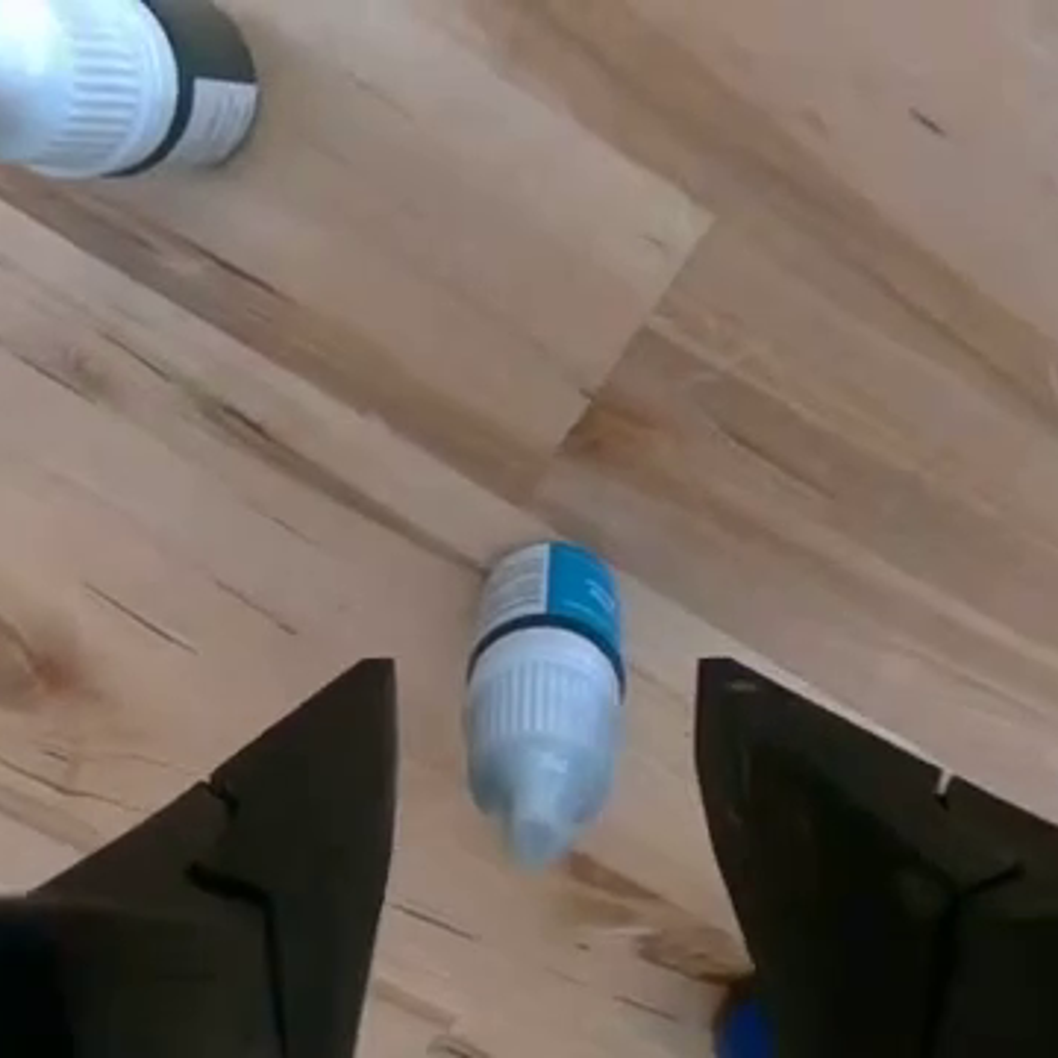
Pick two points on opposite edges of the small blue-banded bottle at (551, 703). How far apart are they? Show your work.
Physical size ≈ 1.7 cm
Endpoints: (467, 694), (622, 711)
Apparent size = √((622 − 467)² + (711 − 694)²) = 156 px
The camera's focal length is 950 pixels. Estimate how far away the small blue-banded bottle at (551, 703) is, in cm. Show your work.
Distance = focal length × physical size ÷ apparent size = 950 × 1.7 ÷ 156 = 10.4 cm
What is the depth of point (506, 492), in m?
0.12
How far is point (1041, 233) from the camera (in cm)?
10.3
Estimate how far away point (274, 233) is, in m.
0.12
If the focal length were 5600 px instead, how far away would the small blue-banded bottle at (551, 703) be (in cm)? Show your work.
Distance = focal length × physical size ÷ apparent size = 5600 × 1.7 ÷ 156 = 61.0 cm
